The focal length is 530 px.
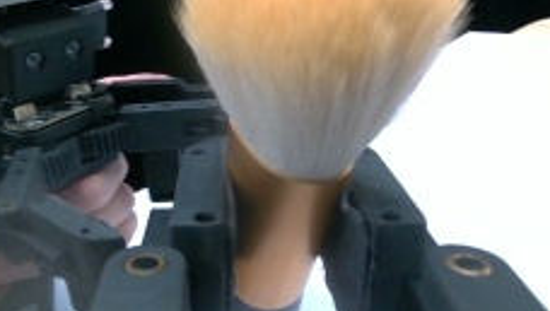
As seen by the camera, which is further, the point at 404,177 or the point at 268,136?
the point at 404,177

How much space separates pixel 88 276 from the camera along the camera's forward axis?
14.4 centimetres

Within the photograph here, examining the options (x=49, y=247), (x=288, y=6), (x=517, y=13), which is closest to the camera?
(x=288, y=6)

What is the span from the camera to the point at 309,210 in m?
0.09

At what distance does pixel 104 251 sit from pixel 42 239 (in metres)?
0.03

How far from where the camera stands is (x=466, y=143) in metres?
0.40

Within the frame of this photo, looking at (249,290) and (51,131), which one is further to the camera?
(51,131)

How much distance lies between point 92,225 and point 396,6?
0.11m

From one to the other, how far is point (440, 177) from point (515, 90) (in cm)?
13.1

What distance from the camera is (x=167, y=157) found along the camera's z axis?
0.24 metres

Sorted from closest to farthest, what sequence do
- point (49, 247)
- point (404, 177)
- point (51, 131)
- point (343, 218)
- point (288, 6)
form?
point (288, 6), point (343, 218), point (49, 247), point (51, 131), point (404, 177)

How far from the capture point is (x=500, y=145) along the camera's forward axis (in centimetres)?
38.3

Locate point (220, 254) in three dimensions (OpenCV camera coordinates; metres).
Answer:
(-0.008, 0.014, 0.074)

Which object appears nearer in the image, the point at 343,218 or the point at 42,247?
the point at 343,218

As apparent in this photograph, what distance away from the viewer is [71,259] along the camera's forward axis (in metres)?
0.15

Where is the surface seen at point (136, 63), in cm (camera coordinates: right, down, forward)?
(-32.3, -21.3, 119.3)

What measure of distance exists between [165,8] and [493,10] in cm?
87.4

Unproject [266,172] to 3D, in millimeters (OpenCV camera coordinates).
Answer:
(-1, 3, 82)

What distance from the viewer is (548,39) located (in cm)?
51.7

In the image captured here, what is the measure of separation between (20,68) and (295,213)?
16.8 centimetres

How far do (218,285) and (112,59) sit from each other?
117.4 centimetres

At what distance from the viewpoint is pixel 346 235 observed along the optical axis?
0.09 metres

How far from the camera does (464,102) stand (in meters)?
0.46
